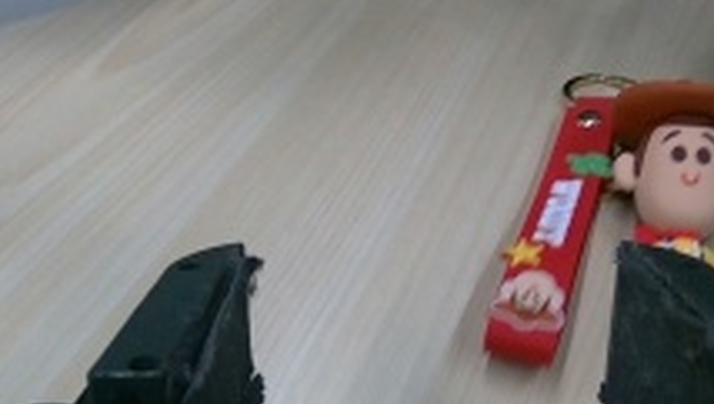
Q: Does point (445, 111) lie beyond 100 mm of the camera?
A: Yep.
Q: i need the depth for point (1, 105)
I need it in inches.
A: 9.4 in.
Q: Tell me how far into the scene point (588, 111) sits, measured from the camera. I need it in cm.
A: 22.9 cm.
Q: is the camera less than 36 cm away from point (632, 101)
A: Yep.
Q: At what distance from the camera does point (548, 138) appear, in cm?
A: 23.3 cm.
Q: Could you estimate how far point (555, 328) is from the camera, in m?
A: 0.164 m.
